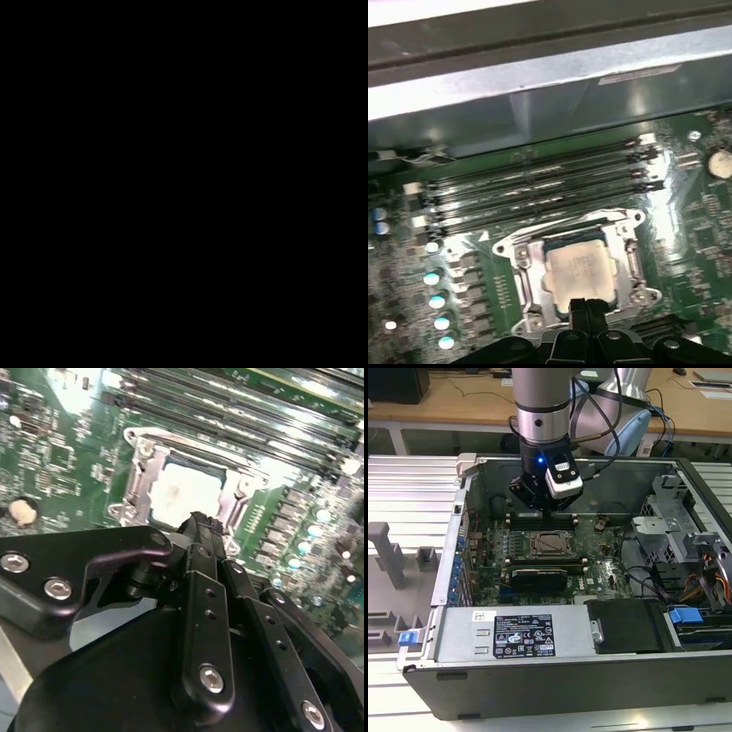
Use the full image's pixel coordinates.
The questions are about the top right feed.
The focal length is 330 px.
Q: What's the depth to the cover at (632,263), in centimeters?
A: 21.8 cm
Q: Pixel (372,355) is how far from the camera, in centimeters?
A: 21.3 cm
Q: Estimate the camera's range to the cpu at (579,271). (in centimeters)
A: 21.3 cm
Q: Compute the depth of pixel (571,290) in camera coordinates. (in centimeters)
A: 21.3 cm
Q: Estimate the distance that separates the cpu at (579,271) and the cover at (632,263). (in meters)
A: 0.036 m
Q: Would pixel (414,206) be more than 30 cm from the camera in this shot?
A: No
